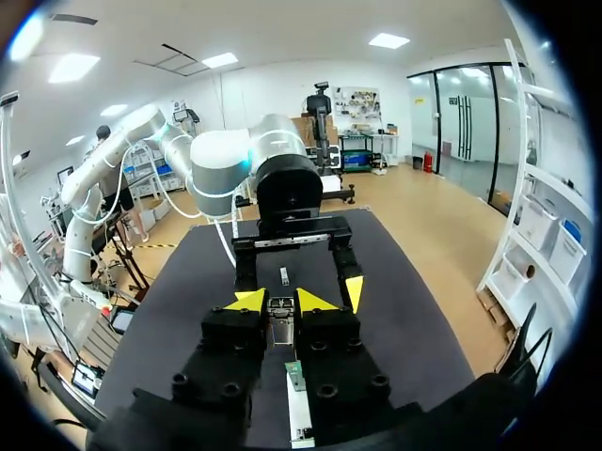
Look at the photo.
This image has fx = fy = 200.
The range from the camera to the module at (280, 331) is 0.10 m.
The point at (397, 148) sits 3.92 m from the camera.
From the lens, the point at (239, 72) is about 3.14 m away.
